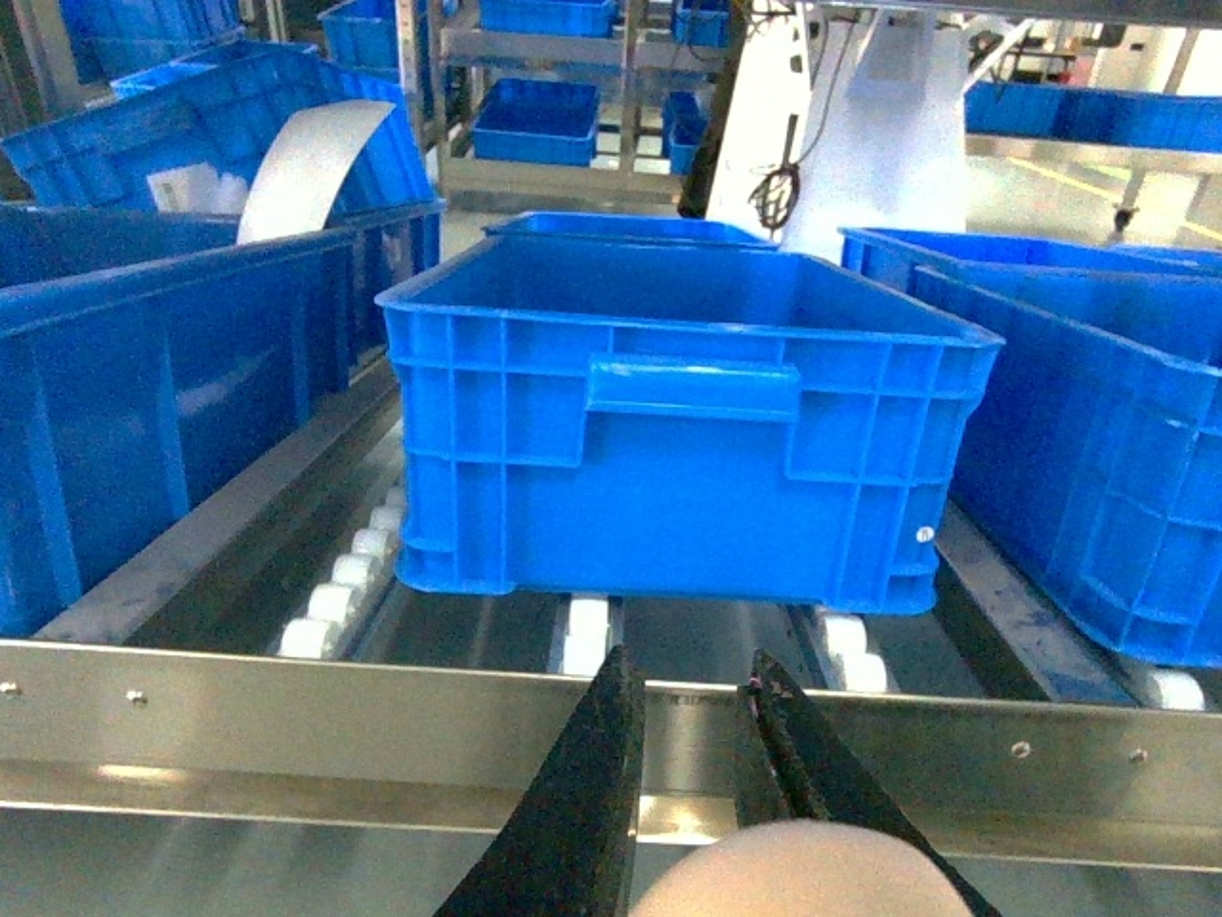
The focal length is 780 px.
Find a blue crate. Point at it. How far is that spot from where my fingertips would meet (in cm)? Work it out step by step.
Where the fingertips would meet: pixel (697, 646), depth ~ 10.0 cm
Blue crate: pixel (638, 419), depth ~ 39.5 cm
Forward = object depth - fingertip depth = 39.5 - 10.0 = 29.5 cm
Right of the fingertips ~ -0.5 cm
Down from the fingertips ~ -4.9 cm
Distance = sqrt(forward**2 + right**2 + down**2) = sqrt(29.5**2 + (-0.5)**2 + (-4.9)**2) = 29.9 cm
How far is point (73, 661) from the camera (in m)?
0.343
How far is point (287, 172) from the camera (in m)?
0.702
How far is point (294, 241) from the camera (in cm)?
61.9
